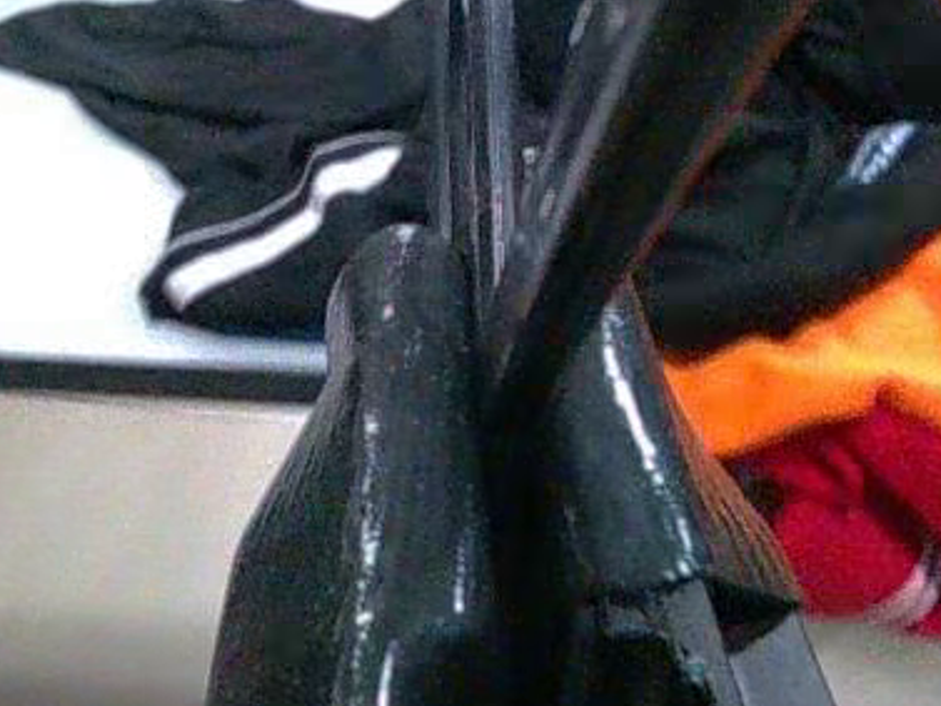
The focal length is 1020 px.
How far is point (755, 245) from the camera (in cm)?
31.4
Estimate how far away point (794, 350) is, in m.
0.28
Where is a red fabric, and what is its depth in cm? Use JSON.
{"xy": [909, 530], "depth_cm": 26.4}
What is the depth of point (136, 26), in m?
0.70
